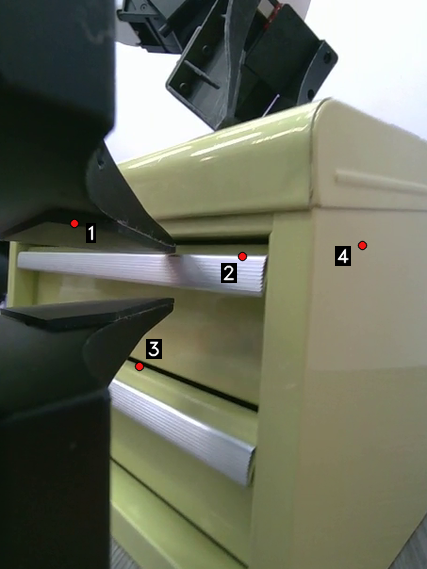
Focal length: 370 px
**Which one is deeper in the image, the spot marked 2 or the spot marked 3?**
the spot marked 3

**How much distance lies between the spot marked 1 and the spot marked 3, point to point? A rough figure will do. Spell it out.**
twelve centimetres

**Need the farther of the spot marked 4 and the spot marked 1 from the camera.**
the spot marked 4

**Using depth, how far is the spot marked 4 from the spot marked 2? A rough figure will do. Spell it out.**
four centimetres

